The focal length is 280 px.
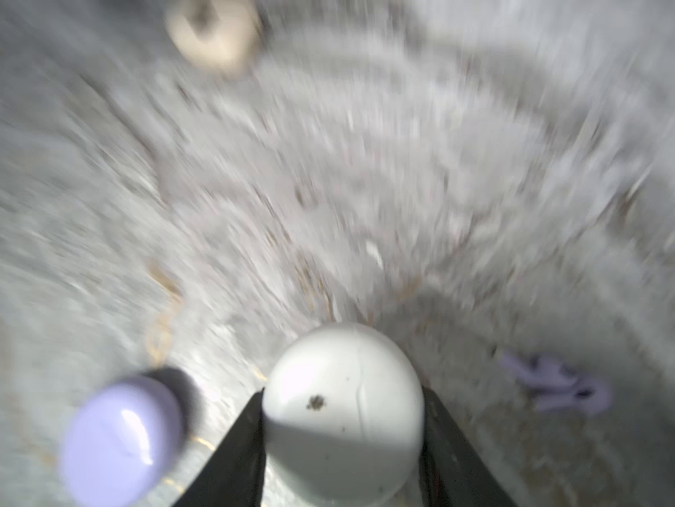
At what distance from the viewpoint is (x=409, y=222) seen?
0.527 ft

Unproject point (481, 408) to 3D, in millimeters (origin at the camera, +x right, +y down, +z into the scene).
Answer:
(71, 71, 139)

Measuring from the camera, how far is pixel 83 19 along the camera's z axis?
0.205 metres

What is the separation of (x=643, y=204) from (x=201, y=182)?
256 mm

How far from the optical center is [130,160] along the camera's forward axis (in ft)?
0.584

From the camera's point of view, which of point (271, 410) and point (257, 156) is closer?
point (271, 410)

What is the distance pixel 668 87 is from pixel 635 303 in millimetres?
133

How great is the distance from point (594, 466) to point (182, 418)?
7.79 inches

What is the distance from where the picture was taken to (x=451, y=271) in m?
0.154

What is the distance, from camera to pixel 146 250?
6.48 inches

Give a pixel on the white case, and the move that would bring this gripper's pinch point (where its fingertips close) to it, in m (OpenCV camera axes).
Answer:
(341, 421), offset (0.001, -0.007, -0.020)

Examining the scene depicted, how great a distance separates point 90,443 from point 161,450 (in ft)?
0.095

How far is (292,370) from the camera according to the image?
79 millimetres

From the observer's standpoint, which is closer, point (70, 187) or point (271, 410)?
point (271, 410)

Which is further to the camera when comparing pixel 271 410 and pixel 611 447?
pixel 611 447

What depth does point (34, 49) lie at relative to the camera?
201 millimetres

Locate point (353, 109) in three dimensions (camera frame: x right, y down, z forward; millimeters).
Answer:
(10, -86, 178)

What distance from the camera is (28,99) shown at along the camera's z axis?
0.192m
